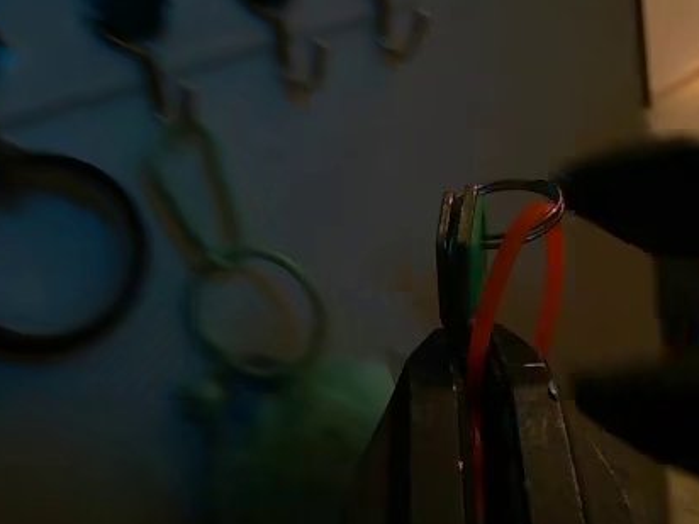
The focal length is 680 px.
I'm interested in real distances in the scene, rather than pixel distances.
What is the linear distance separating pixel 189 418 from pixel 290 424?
32 mm

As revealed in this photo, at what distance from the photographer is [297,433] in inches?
7.79

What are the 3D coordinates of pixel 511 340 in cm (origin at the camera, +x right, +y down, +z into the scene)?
(2.3, 1.1, 9.3)

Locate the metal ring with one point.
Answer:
[501, 221]

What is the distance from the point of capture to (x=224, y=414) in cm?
21.1

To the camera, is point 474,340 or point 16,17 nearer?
point 474,340

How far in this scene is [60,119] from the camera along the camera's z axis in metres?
0.177

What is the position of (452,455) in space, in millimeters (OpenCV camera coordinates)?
(12, 23, 80)

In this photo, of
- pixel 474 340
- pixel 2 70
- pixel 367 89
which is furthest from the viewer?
pixel 367 89

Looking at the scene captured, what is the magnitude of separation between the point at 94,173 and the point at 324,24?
8.8 centimetres

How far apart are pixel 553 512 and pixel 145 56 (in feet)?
0.536

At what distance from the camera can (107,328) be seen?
0.191 m

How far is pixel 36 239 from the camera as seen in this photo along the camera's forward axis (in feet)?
0.579

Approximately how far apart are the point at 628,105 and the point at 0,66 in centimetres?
27.9

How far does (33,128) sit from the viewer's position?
17.3cm

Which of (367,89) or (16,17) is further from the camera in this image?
(367,89)

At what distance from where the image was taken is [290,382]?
207 mm

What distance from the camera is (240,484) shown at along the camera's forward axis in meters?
0.202
